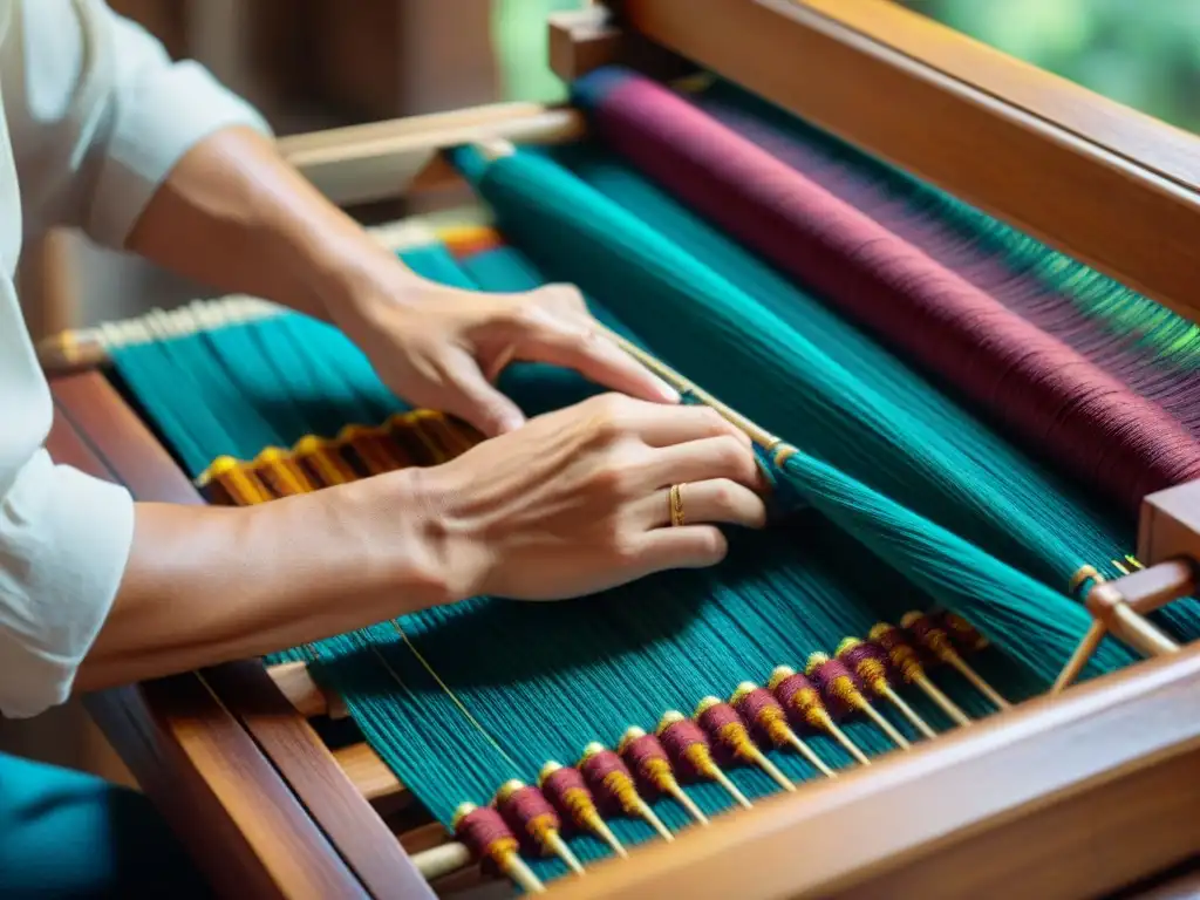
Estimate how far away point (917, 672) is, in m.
0.805
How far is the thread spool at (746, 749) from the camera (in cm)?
76.5
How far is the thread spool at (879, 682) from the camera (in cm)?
79.9
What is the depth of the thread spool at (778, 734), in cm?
77.3
